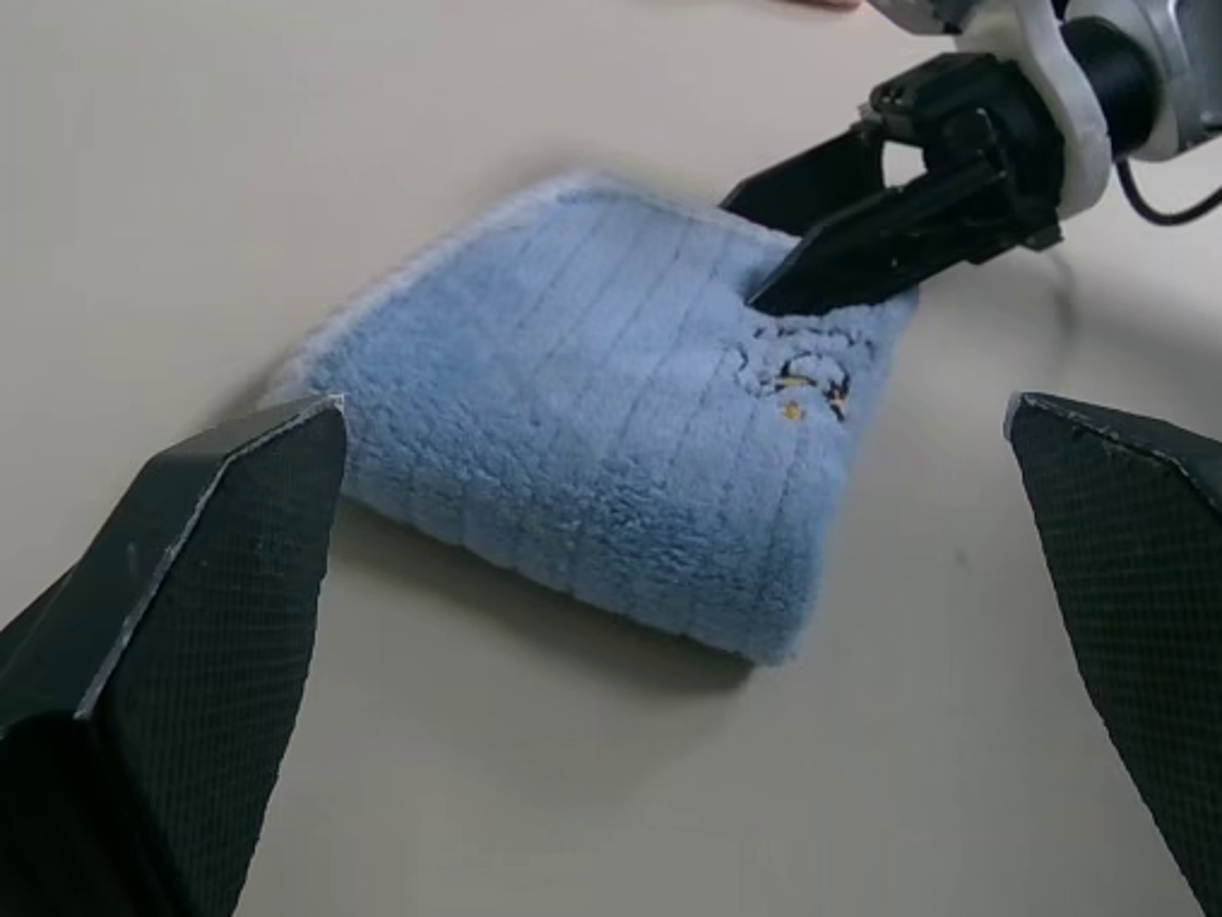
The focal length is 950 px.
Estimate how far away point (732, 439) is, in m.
0.203
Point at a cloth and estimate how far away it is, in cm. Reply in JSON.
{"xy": [573, 403], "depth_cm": 20.2}
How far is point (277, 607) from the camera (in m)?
0.081
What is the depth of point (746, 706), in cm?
18.8
